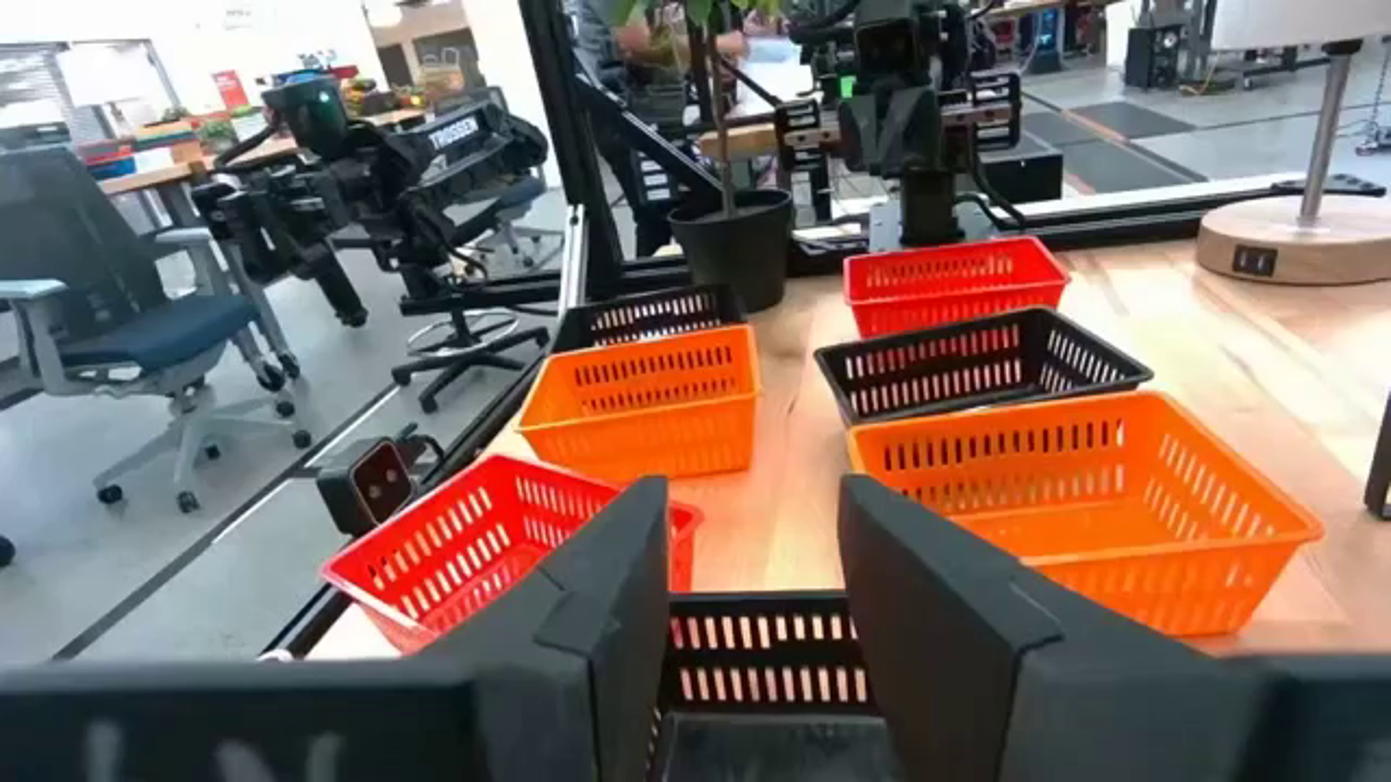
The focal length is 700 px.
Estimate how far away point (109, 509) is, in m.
2.029
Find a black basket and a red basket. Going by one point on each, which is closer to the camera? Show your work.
Black basket: pixel (698, 307), depth ≈ 63.8 cm
Red basket: pixel (431, 565), depth ≈ 38.5 cm
Comparison: 38.5 < 63.8
Closer: red basket
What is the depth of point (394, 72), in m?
3.282
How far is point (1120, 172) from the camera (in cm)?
310.0
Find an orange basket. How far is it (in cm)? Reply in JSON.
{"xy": [1094, 481], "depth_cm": 36.6}
